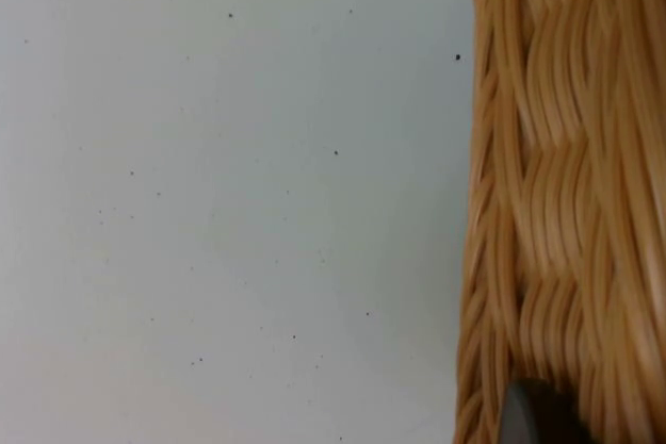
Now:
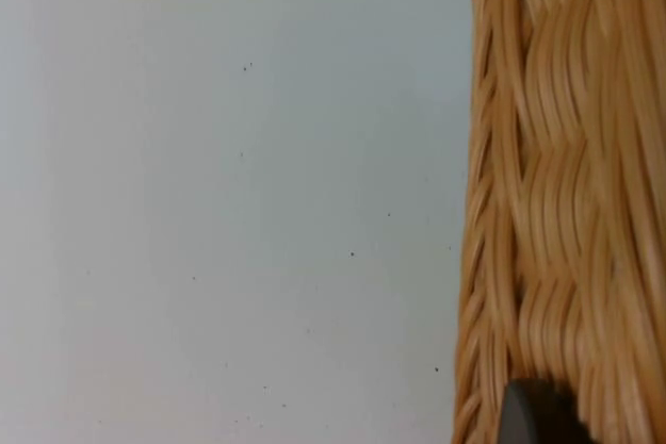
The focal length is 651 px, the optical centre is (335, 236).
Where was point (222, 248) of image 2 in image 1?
[59, 6]
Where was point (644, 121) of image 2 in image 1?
moved
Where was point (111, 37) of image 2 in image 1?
out of view
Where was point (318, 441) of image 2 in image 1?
[203, 234]
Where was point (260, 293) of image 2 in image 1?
[116, 64]
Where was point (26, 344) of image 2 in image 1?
out of view
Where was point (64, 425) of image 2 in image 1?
out of view
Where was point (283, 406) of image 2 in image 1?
[159, 197]
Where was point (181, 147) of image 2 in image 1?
out of view
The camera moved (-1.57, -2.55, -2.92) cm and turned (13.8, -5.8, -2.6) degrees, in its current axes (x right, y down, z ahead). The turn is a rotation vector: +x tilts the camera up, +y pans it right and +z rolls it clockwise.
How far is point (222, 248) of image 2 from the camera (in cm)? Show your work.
Match in image 1: (59, 6)
Lens distortion: small
Without the rotation = (59, 6) rotated by (-13.8, 5.8, 2.6) degrees = (153, 167)
Parallax in y = 167 − 248 = -81 px
Pixels from centre = 167 − 236 = -69 px
Depth = (focal length × move down − pixels from centre × move ahead) / parallax = (651 × (-2.55) − (-69) × (-2.92)) / (-81) = (-1660.05 − 201.48) / (-81) = -1861.53 / (-81) = 23.0 cm
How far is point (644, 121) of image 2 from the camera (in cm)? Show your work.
Match in image 1: it moved, so can't triangulate
Estimated depth ≈ 9.7 cm
